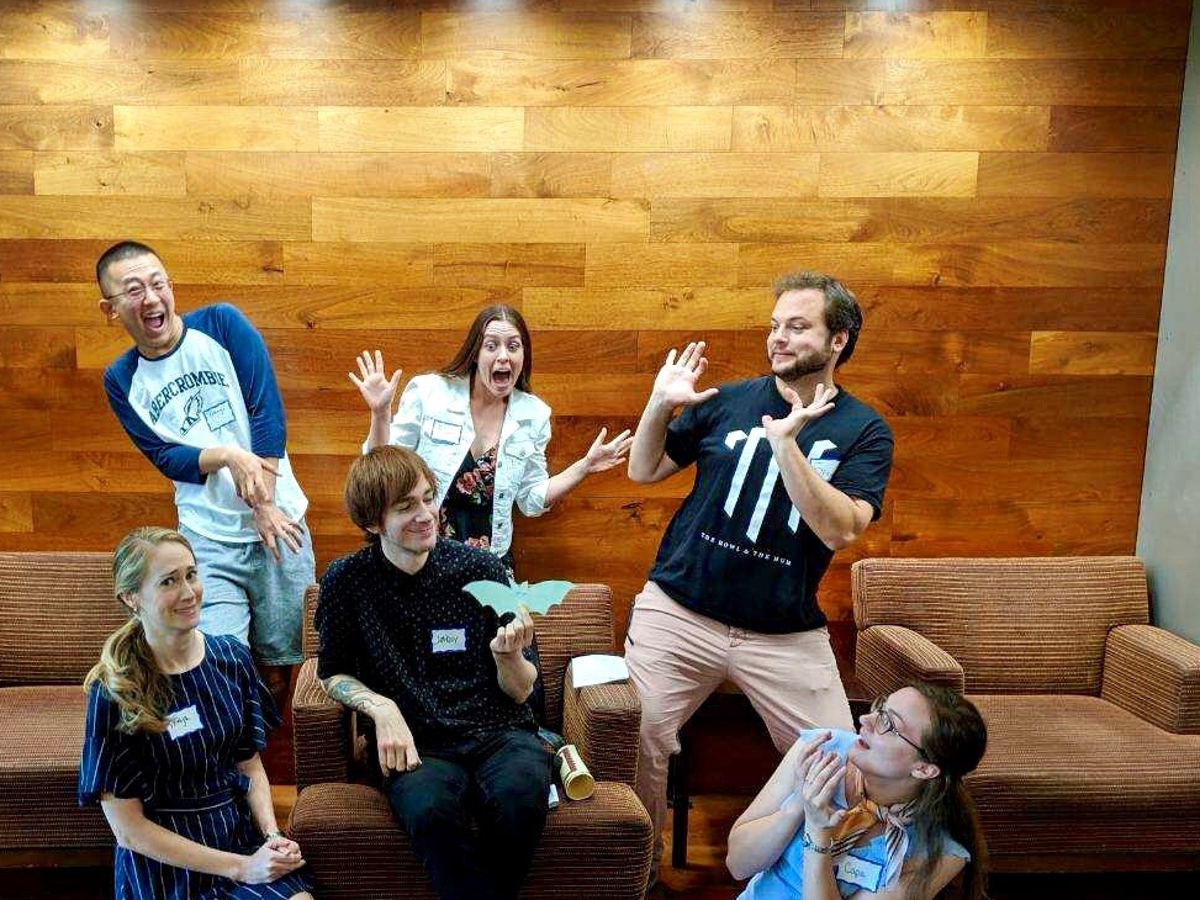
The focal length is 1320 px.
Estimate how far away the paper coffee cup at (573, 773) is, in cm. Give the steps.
Opposite edges: (560, 747), (586, 799)
True size ≈ 13.7 cm
Apparent size = √((586 - 560)² + (799 - 747)²) = 58 px
Distance from the camera = focal length × true size / apparent size = 1320 × 13.7 / 58 = 311.8 cm
